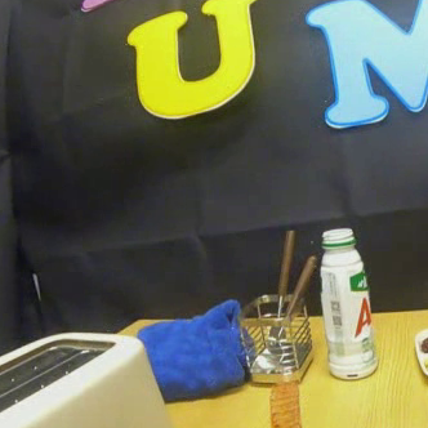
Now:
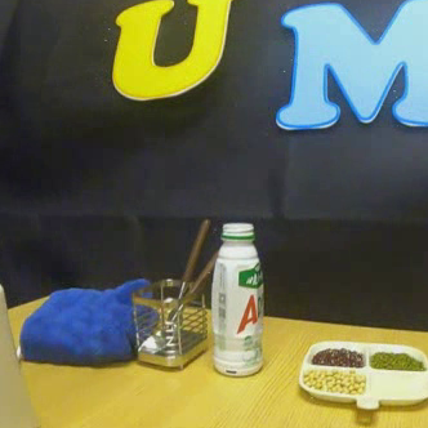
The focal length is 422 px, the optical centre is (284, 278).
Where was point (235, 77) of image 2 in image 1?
[272, 83]
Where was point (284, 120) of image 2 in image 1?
[333, 119]
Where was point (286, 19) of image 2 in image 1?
[311, 19]
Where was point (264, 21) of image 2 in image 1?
[289, 23]
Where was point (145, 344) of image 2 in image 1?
[257, 365]
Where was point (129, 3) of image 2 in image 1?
[136, 21]
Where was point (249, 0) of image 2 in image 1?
[267, 4]
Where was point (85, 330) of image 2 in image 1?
[194, 363]
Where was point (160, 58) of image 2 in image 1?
[188, 73]
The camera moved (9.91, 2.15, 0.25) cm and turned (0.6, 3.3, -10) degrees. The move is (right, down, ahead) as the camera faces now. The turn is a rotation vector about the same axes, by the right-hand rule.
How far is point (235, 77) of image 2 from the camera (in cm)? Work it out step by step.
Match in image 1: (272, 83)
Lens distortion: too large to triangulate
Depth by eye ≈ 70.2 cm
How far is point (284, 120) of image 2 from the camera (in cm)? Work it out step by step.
Match in image 1: (333, 119)
Lens distortion: too large to triangulate
Depth by eye ≈ 68.9 cm
